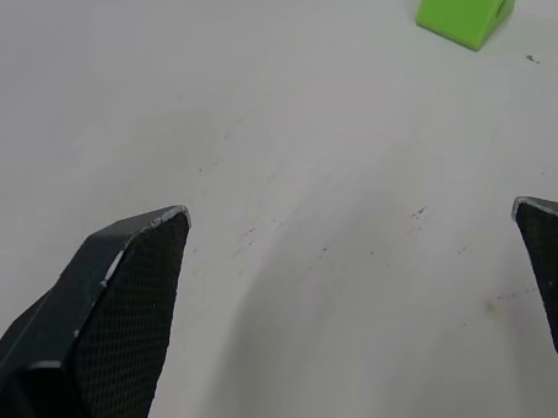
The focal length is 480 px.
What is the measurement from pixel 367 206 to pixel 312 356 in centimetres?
4.9

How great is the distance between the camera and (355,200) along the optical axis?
0.503ft

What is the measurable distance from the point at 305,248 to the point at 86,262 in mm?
85

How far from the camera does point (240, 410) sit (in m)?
0.127

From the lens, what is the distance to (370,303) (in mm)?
136

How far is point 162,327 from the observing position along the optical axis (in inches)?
3.42

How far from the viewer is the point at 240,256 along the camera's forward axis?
15.0cm

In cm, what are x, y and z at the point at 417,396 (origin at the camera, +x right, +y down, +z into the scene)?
(3.5, 4.7, 12.1)

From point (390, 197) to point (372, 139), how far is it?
0.079 ft

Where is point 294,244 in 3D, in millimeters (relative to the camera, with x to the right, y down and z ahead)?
(5, 11, 149)

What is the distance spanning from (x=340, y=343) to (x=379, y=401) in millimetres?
18

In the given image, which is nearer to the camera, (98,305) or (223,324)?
(98,305)

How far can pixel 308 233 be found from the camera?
5.92 inches

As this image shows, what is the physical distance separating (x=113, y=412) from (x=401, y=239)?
3.88 inches

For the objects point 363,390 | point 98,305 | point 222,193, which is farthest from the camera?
point 222,193

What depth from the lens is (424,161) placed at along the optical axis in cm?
15.7

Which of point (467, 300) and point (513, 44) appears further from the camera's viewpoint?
point (513, 44)

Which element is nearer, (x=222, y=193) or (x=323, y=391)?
(x=323, y=391)

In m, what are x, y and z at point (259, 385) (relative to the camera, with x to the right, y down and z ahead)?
(-0.005, 0.046, 0.130)

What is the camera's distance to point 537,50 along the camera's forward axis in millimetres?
177

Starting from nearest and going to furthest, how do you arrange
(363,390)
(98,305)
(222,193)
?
(98,305)
(363,390)
(222,193)

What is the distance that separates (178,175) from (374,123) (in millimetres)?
71

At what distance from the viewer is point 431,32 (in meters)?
0.188
